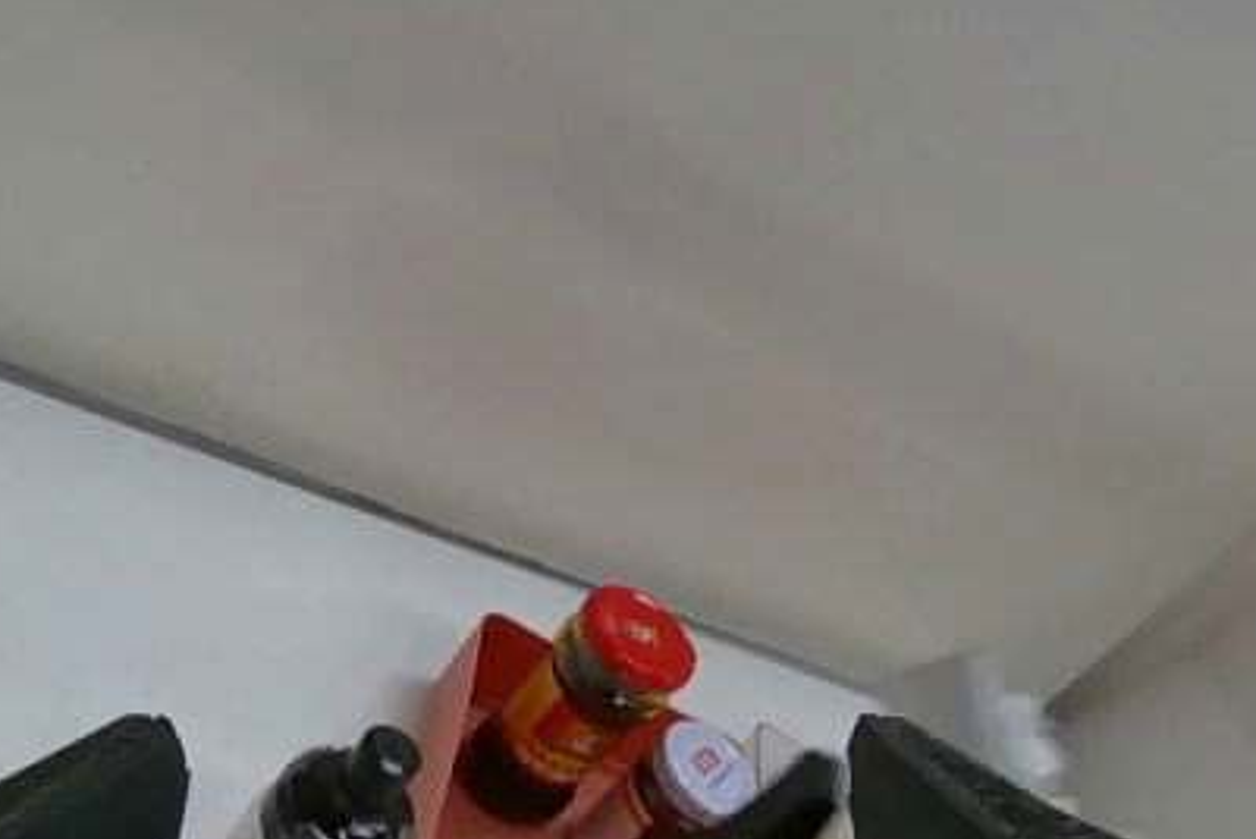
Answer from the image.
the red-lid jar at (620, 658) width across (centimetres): 5.2
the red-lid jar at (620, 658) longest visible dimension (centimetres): 14.6
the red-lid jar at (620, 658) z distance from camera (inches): 23.2
